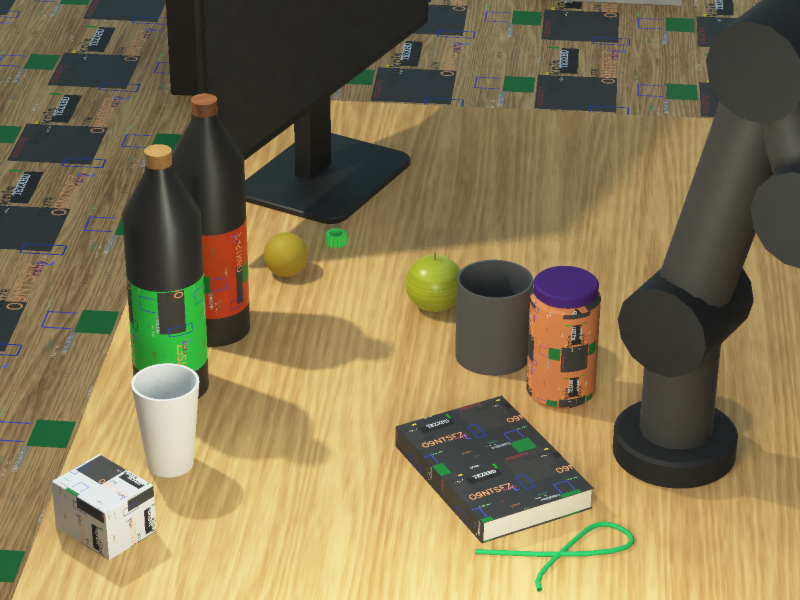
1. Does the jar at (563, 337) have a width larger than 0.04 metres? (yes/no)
yes
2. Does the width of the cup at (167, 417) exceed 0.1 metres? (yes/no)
no
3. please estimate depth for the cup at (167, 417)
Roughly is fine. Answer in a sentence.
In this image, the depth of the cup at (167, 417) is roughly 2.4 metres.
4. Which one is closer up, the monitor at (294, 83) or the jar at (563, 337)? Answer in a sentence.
Between the monitor at (294, 83) and the jar at (563, 337), the one closer to the camera is the jar.
